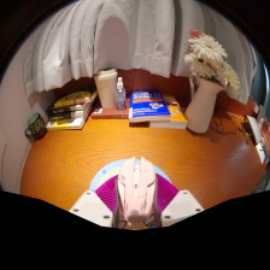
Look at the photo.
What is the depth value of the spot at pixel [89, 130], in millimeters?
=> About 375mm.
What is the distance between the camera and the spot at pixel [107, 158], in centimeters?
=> Around 29.9cm.
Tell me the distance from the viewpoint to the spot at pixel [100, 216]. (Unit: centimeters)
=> Estimated at 5.9cm.
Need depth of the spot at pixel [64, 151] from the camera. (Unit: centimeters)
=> The spot at pixel [64, 151] sits about 30.6cm away.
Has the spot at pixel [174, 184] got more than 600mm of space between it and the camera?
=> no
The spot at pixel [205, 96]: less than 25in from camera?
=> yes
